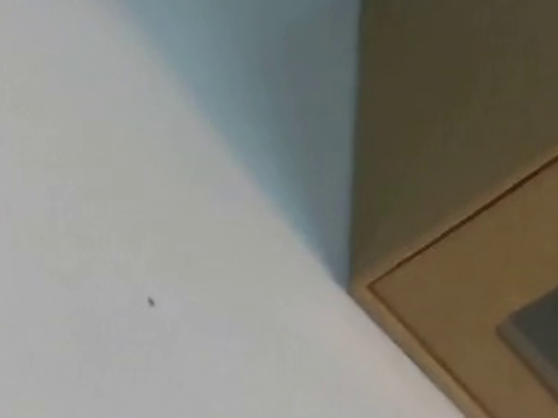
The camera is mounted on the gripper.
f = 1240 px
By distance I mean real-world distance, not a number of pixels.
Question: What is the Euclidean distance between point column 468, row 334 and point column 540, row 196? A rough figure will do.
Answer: roughly 6 cm

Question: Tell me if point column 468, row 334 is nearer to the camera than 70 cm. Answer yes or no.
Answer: Yes

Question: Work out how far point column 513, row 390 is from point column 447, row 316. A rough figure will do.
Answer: Looks like 4 cm.

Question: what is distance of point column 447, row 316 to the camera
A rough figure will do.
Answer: I'd say 47 cm.

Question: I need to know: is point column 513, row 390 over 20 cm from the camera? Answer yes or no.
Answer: Yes

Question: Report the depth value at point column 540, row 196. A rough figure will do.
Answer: Looks like 44 cm.

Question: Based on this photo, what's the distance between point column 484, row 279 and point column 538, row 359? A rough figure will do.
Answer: About 4 cm, straight-line.

